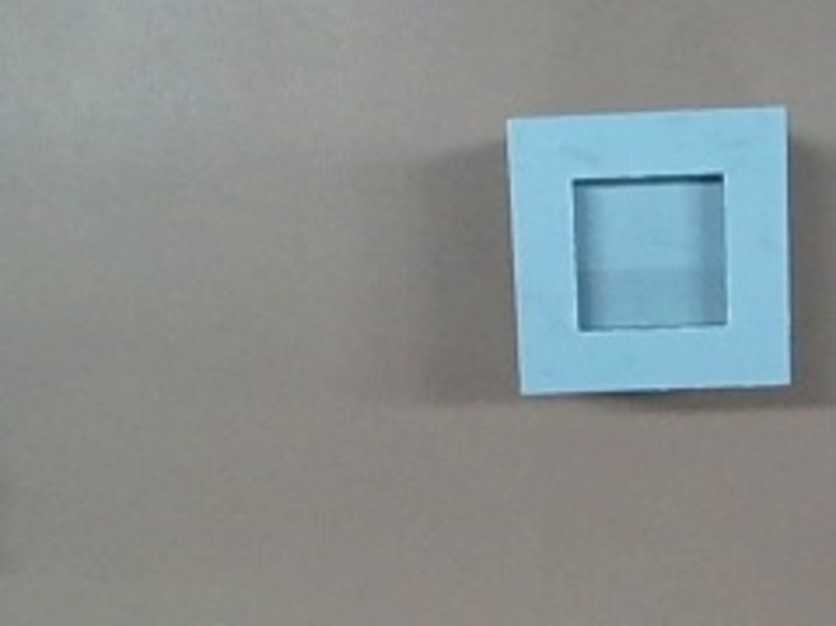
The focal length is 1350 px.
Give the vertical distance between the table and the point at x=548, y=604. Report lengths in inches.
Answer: 0.0
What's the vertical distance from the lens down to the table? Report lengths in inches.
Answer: 20.8
